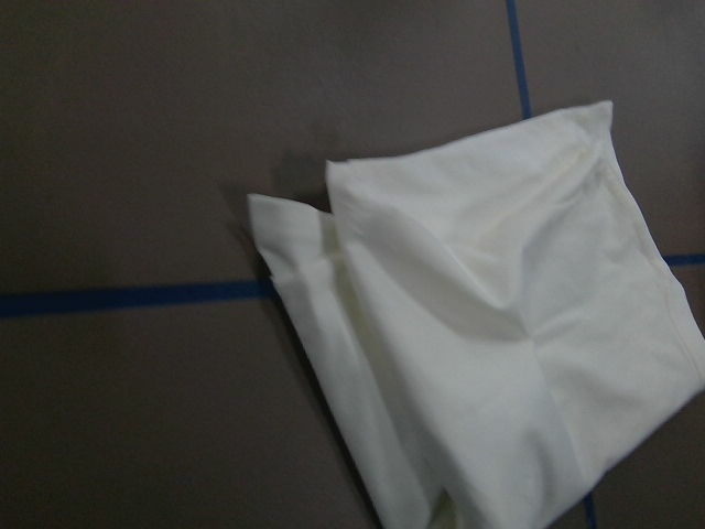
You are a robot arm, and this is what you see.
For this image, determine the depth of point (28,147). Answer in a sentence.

The distance from the camera to point (28,147) is 22.7 centimeters.

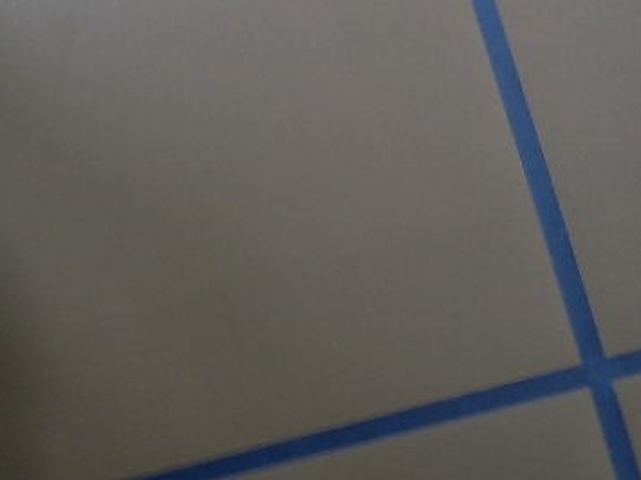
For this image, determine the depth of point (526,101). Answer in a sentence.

The distance from the camera to point (526,101) is 37.1 centimeters.

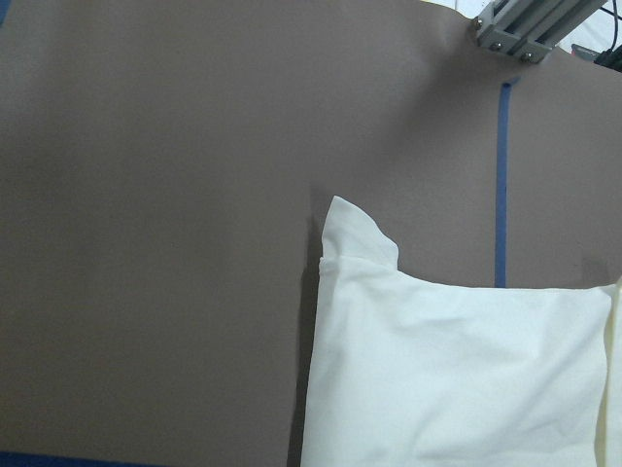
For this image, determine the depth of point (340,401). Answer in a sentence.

The distance from the camera to point (340,401) is 29.5 centimeters.

